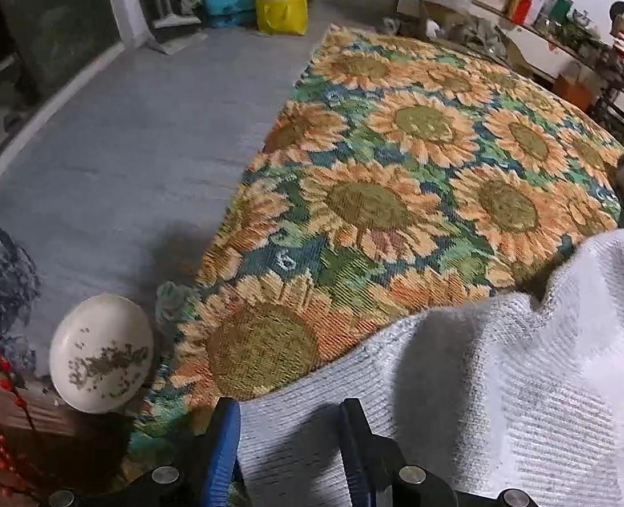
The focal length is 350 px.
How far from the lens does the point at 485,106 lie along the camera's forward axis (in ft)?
0.90

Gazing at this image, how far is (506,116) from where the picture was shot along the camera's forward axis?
0.27 meters

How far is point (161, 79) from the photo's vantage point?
4.719ft

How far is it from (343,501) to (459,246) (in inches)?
5.49

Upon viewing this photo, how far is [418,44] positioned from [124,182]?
1048 mm

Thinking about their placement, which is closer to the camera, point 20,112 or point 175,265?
point 175,265

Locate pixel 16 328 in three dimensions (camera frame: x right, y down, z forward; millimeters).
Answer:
(-863, 175, 750)

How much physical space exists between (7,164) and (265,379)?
186.8 cm

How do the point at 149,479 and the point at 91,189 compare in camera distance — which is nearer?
the point at 149,479

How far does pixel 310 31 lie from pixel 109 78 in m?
1.11

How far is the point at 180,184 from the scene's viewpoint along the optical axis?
1.07 m

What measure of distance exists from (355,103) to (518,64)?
6.600 feet

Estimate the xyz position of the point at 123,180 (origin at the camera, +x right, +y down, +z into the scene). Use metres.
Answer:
(-0.635, -0.275, 1.075)

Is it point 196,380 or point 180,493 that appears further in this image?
point 196,380

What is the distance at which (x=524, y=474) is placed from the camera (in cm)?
11.0

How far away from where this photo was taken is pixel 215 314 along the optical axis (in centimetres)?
15.6

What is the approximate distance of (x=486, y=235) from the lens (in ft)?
0.62

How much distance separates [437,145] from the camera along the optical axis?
0.23 metres

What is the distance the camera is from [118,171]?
110.0cm

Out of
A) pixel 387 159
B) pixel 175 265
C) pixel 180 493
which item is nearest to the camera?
pixel 180 493

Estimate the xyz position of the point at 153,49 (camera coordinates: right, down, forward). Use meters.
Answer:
(-0.859, -1.223, 1.643)

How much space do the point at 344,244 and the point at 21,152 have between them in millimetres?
1803

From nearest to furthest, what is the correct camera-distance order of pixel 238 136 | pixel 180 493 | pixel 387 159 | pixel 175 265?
pixel 180 493, pixel 387 159, pixel 175 265, pixel 238 136
